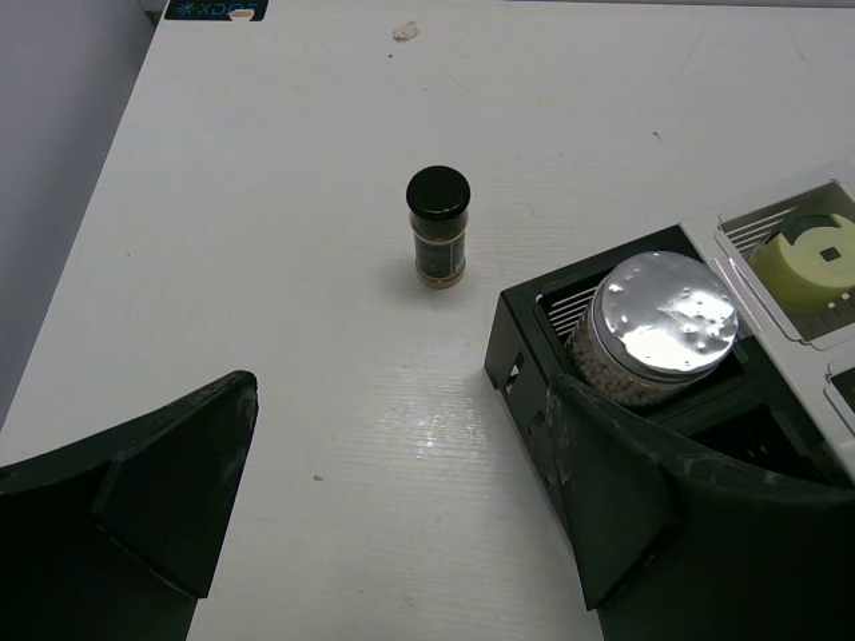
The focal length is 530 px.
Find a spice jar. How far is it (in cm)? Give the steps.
Location: (438, 227)
Edge pixels: (412, 227), (465, 227)
Span in pixels = 465 - 412 = 53 px
Actual span ≈ 3.5 cm
Depth = focal length × actual span / span in pixels = 530 × 3.5 / 53 = 35.0 cm
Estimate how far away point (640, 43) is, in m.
0.51
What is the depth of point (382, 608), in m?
0.34
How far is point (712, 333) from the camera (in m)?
0.21
